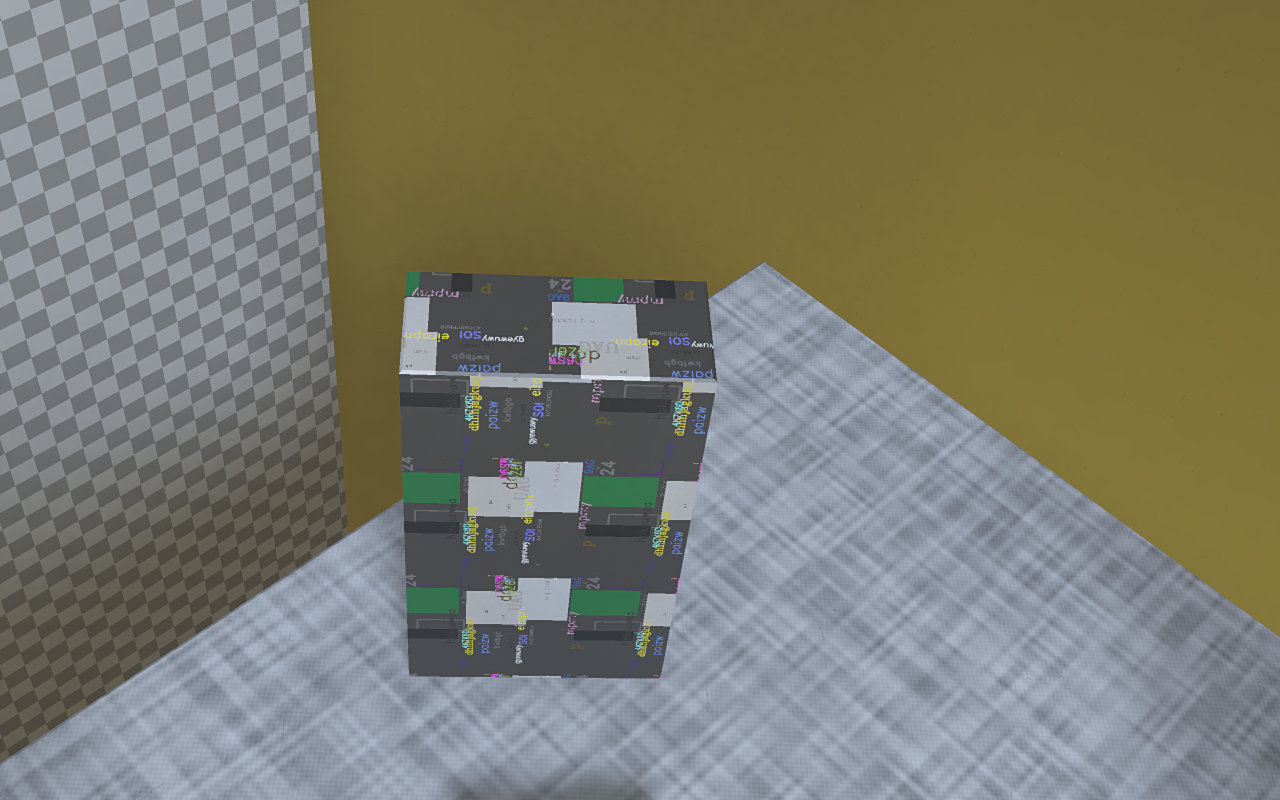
Quick one: depth of the box, in millimeters? No need to be exact. Spell it out.
Answer: four hundred sixty-six millimetres
Is the box more than 200 millimetres wide, edge to edge? True or false?
Answer: false
